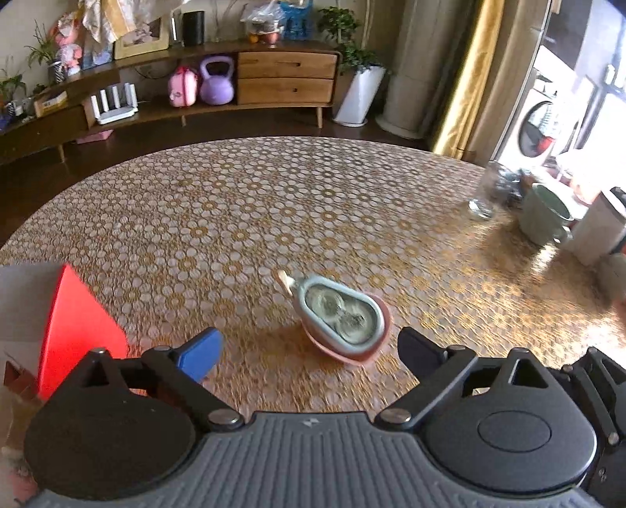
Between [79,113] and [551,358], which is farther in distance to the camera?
[79,113]

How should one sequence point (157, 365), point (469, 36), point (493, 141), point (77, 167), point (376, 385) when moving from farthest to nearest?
point (493, 141) → point (77, 167) → point (469, 36) → point (376, 385) → point (157, 365)

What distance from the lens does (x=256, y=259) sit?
295mm

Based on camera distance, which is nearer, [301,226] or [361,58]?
[301,226]

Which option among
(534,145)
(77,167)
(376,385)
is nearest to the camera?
(376,385)

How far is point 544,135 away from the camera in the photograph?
4.926 feet

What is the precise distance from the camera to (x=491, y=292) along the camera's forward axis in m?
0.302

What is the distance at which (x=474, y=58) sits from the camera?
1055mm

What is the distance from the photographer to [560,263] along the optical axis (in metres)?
0.357

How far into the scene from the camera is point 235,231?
1.039ft

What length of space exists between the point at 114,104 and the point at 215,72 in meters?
0.627

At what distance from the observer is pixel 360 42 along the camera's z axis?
1.288 metres

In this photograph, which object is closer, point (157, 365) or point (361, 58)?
point (157, 365)

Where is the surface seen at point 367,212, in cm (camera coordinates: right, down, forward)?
(7.3, -6.1, 36.4)

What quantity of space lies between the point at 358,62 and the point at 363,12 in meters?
0.352

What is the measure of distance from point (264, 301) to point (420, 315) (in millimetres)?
152

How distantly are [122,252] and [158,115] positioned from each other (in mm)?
1353

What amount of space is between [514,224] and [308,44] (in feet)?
4.822

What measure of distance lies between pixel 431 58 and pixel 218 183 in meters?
1.528

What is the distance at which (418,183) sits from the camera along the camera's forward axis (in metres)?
0.428

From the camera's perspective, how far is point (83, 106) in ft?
3.308

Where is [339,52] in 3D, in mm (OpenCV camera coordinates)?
(151, -1075, 1231)

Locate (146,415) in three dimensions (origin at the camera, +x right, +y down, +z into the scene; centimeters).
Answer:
(-3.7, 3.5, 5.1)
